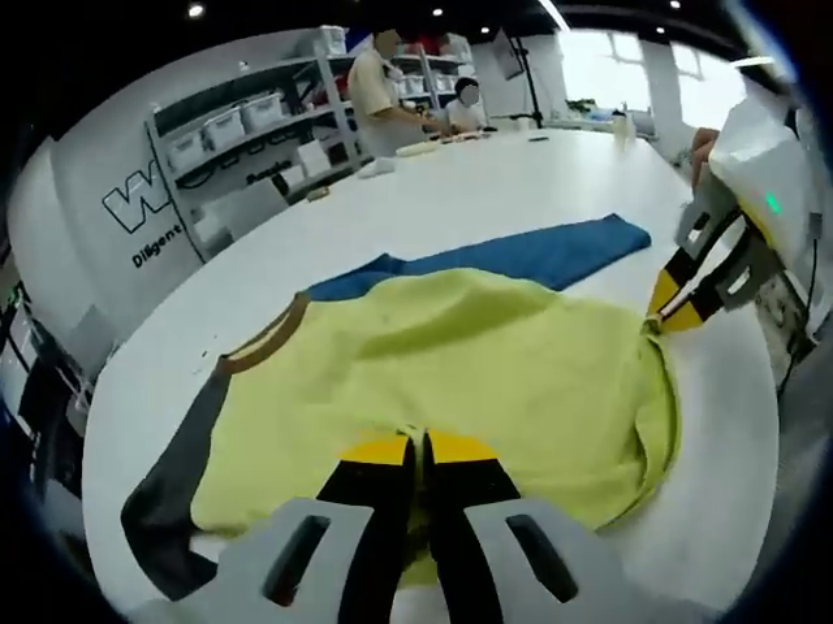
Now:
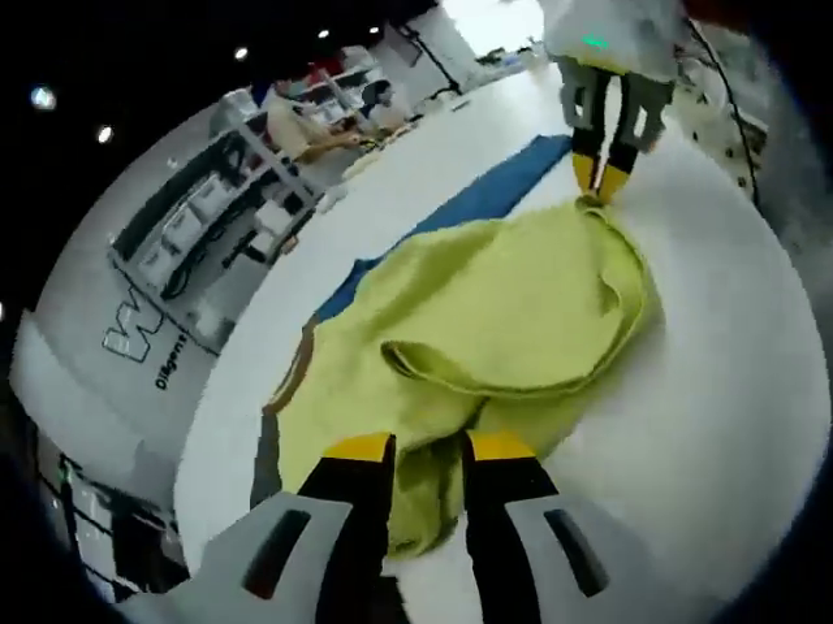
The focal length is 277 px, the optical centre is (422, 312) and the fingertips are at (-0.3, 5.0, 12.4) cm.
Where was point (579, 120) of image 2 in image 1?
[689, 244]
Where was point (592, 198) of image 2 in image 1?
[657, 324]
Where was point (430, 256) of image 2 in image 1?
[473, 298]
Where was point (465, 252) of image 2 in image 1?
[508, 312]
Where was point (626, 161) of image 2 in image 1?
[707, 309]
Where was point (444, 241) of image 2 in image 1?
[494, 289]
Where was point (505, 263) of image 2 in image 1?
[544, 346]
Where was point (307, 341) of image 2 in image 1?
[297, 311]
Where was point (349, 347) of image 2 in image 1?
[340, 346]
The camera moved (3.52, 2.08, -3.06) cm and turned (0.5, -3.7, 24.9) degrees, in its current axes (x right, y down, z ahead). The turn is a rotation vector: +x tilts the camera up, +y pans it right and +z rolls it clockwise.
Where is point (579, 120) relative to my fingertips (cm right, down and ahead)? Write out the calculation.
Match in image 1: (689, 244)
Lens distortion: too large to triangulate
Estimated depth ~ 14.0 cm
Right of the camera ~ 11.4 cm
Down from the camera ~ -14.0 cm
From the fingertips = (right, down, depth) - fingertips = (11.4, -14.0, 14.0) - (-0.3, 5.0, 12.4) = (11.7, -19.0, 1.6) cm
Would closing now pinch that exact spot? no
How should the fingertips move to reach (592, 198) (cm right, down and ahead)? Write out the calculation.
Match in image 1: (657, 324)
Lens distortion: too large to triangulate
Estimated depth ~ 17.9 cm
Right of the camera ~ 13.8 cm
Down from the camera ~ -9.2 cm
From the fingertips = (right, down, depth) - fingertips = (13.8, -9.2, 17.9) - (-0.3, 5.0, 12.4) = (14.1, -14.2, 5.5) cm
Would closing now pinch that exact spot? no
